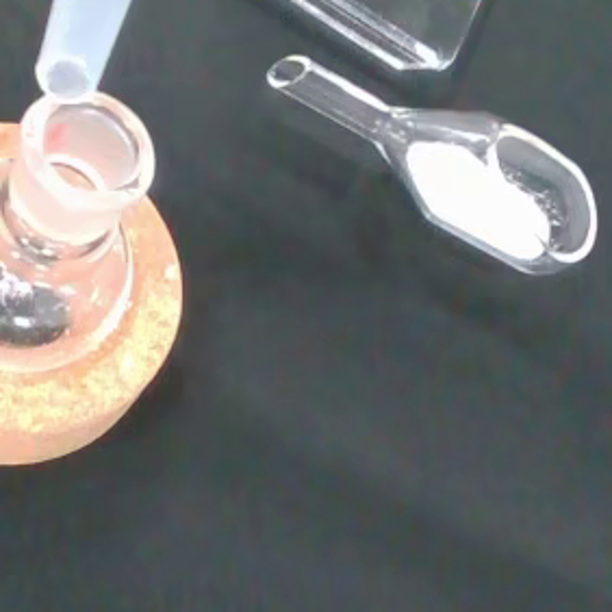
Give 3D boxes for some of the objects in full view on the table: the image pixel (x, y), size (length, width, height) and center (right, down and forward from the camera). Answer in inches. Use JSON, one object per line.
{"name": "glass scoop with powder", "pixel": [489, 183], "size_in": [4.1, 1.2, 0.9], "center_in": [1.5, -1.6, 15.4]}

